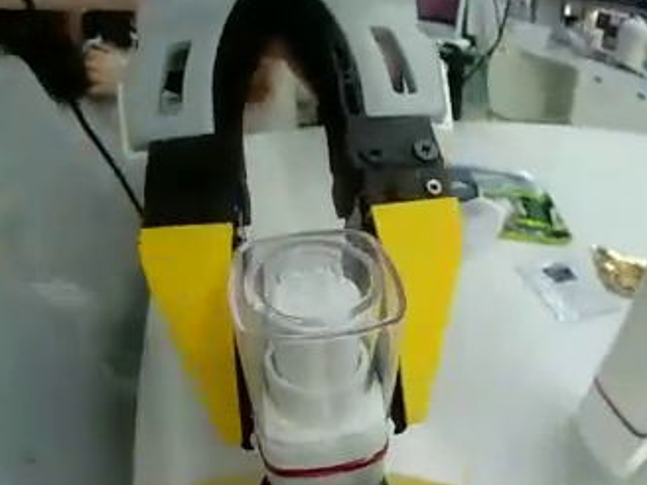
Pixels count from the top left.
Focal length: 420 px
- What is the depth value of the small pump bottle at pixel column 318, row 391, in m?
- Approximately 0.063 m.
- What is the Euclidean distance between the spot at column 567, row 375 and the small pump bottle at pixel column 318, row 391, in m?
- Approximately 0.195 m.
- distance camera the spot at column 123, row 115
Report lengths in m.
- Approximately 0.094 m.
